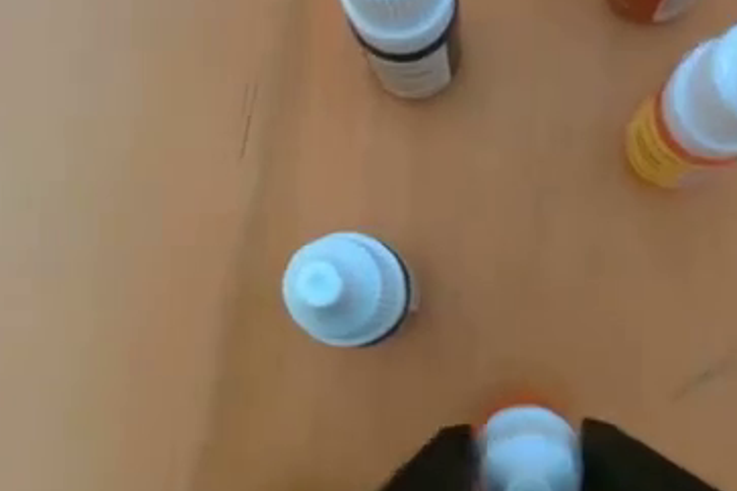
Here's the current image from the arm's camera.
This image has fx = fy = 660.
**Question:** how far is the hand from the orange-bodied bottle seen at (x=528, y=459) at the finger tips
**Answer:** About 1.7 cm.

